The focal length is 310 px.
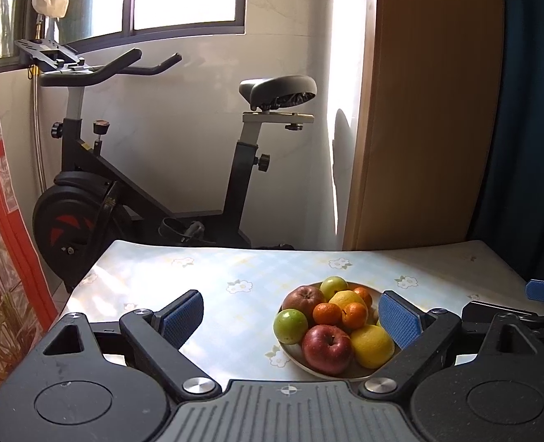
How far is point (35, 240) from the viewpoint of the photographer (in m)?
0.953

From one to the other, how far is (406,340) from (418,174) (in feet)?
1.826

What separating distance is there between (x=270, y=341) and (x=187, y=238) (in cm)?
42.7

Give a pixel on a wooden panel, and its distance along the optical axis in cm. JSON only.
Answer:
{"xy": [432, 107], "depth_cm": 51.5}

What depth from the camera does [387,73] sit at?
48.5 cm

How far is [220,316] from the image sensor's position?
1.515 ft

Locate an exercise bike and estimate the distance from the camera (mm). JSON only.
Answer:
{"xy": [101, 198], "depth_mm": 893}

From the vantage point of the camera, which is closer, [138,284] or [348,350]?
[348,350]

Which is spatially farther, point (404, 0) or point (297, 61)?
point (297, 61)

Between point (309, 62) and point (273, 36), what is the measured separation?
16.8cm

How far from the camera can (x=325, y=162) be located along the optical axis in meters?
0.952

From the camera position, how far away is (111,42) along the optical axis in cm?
97.7

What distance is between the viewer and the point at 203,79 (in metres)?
1.032

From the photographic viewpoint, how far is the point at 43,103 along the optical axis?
981mm

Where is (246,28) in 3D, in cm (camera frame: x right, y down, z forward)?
(-10.1, -69.1, 95.2)

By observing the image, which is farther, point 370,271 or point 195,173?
point 195,173

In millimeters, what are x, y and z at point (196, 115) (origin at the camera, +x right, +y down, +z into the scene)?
(-289, -395, 1095)

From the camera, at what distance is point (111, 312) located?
0.449m

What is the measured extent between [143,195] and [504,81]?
1045mm
